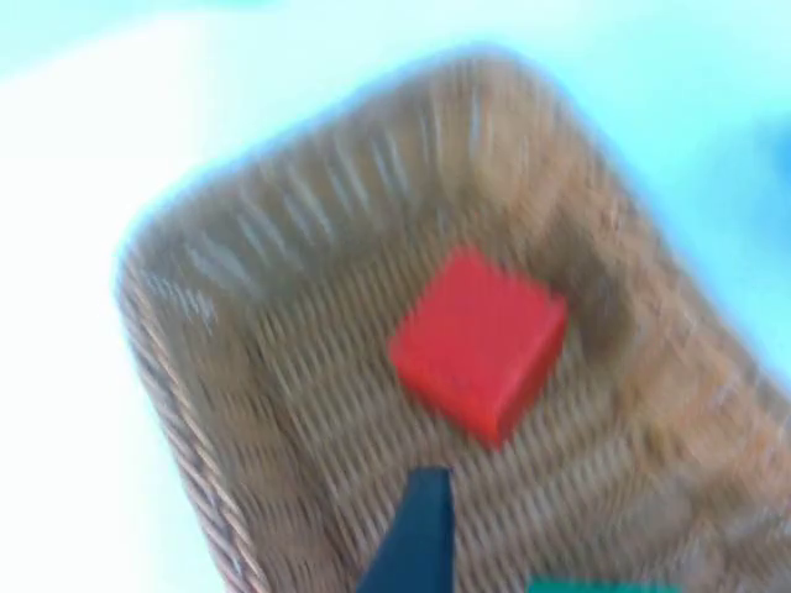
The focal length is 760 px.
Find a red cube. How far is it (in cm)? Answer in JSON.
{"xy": [476, 349], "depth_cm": 28.0}
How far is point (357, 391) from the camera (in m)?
0.33
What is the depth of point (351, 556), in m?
0.31
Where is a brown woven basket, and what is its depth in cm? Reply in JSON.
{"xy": [270, 283], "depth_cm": 35.0}
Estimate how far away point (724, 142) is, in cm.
36.8
